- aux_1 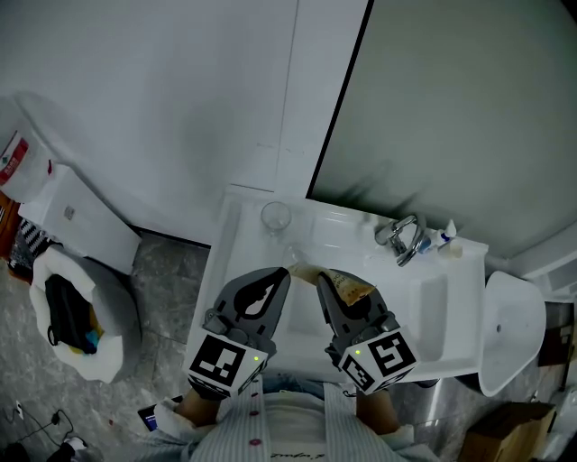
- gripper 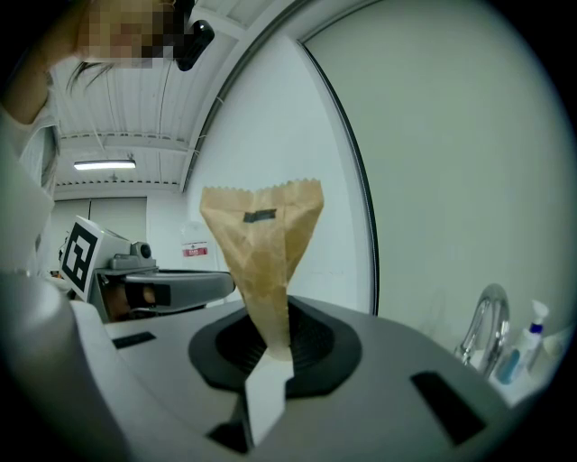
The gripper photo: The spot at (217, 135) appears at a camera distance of 108 centimetres.
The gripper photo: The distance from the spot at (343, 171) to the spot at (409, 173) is 22 centimetres.
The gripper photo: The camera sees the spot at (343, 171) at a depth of 32 centimetres.
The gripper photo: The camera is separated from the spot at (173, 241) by 266 centimetres.
